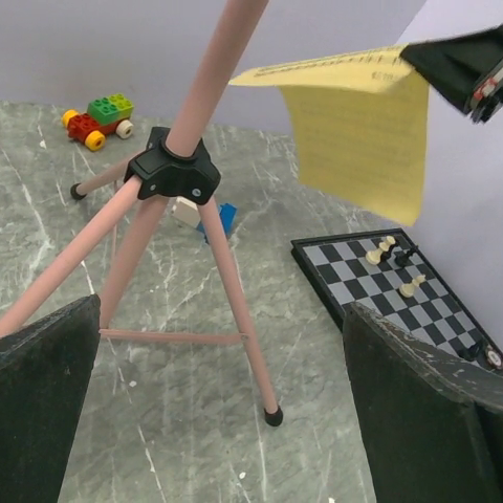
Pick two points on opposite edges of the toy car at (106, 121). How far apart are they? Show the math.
Actual span ≈ 10.6 cm
Opposite edges: (68, 136), (133, 111)
Span in pixels = √((133 − 68)² + (136 − 111)²) = 70 px
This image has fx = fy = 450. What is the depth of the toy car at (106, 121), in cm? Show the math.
Distance = focal length × actual span ÷ span in pixels = 450 × 10.6 ÷ 70 = 68.1 cm
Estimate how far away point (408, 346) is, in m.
0.101
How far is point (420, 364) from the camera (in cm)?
9.1
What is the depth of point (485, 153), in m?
0.768
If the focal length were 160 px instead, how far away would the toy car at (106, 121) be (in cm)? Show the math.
Distance = focal length × actual span ÷ span in pixels = 160 × 10.6 ÷ 70 = 24.2 cm
